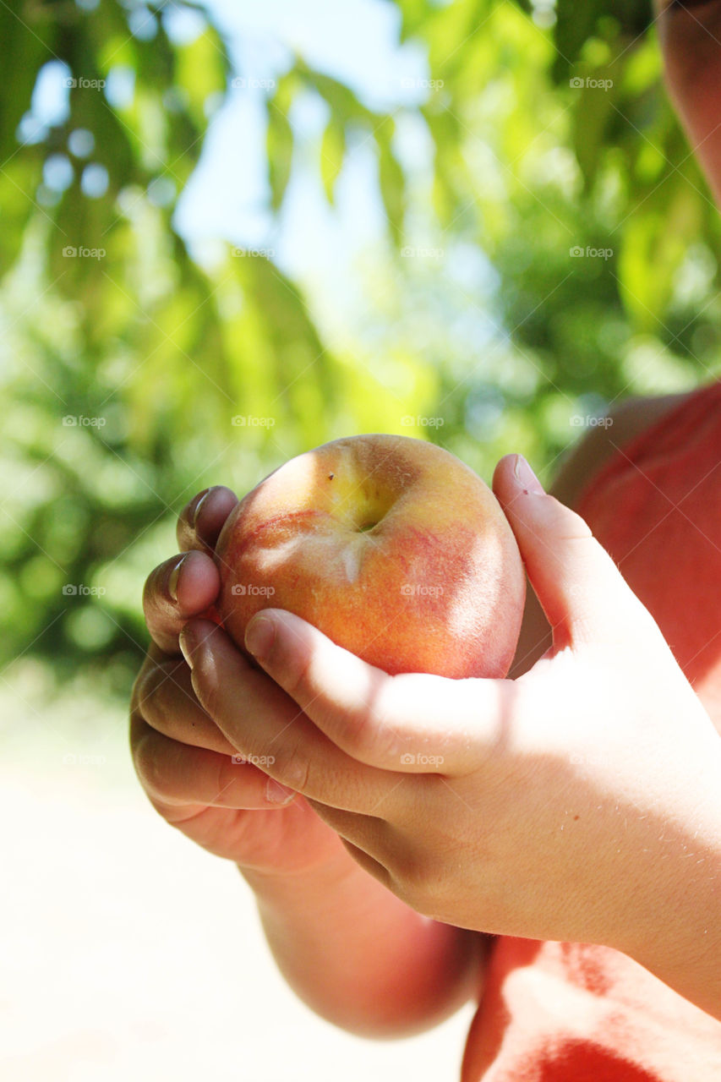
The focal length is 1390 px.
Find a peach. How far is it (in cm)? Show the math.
Pixel: (379, 557)
Endpoints: (230, 516), (524, 596)
Apparent size = √((524 − 230)² + (596 − 516)²) = 305 px
True size ≈ 7.2 cm
Distance = focal length × true size ÷ apparent size = 1390 × 7.2 ÷ 305 = 32.8 cm
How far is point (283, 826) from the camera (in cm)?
38.7
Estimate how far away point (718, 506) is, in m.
0.415
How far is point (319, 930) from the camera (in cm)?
40.8
